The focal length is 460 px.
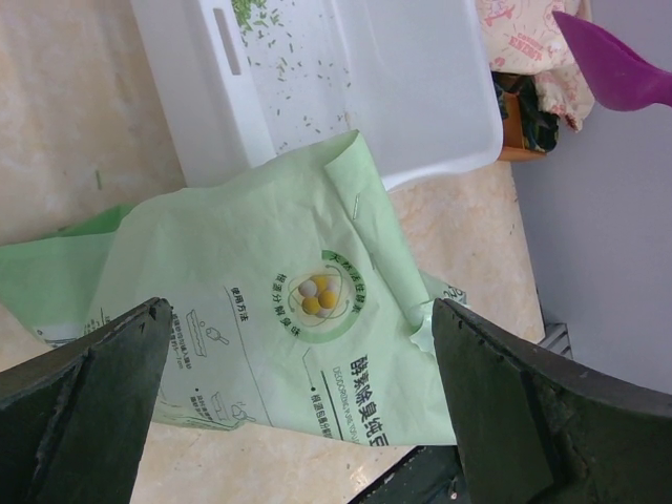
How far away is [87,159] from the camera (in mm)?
327

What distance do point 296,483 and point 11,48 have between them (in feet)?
1.415

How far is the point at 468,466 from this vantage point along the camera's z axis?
0.394ft

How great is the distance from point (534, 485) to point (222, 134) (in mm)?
231

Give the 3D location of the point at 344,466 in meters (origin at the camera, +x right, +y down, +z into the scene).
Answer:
(0.009, 0.225, 0.475)

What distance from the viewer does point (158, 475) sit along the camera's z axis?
1.117 ft

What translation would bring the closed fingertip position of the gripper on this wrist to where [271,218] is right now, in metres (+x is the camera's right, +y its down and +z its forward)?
(-0.018, -0.034, 0.056)

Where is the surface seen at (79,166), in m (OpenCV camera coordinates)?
(-0.191, -0.064, 0.322)

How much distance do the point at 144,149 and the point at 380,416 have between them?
0.891 ft

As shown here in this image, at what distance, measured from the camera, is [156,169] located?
1.195 ft

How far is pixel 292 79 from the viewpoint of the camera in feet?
1.553

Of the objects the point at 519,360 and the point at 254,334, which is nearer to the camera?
the point at 519,360

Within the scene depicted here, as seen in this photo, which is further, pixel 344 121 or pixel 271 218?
pixel 344 121

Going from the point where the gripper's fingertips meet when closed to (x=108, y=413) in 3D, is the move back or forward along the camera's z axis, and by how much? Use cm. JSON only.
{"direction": "back", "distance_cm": 5.1}

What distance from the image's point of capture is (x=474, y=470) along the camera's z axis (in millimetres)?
117

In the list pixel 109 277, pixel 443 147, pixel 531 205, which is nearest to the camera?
pixel 109 277

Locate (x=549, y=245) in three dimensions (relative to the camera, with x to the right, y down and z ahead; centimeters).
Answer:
(39.4, -1.3, 87.1)

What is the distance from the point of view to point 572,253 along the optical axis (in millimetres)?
848

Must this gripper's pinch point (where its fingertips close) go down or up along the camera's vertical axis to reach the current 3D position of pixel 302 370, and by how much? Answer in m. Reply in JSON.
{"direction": "down", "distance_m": 0.040}

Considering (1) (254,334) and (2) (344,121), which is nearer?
(1) (254,334)

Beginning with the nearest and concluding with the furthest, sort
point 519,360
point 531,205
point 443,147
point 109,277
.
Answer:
point 519,360 → point 109,277 → point 443,147 → point 531,205

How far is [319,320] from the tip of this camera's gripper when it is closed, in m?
0.079

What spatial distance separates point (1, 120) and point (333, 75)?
13.33 inches

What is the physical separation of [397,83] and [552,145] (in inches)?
15.16

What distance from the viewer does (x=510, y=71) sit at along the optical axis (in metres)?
0.597

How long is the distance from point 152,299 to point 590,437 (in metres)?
0.118

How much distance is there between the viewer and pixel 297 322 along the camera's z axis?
0.739 ft
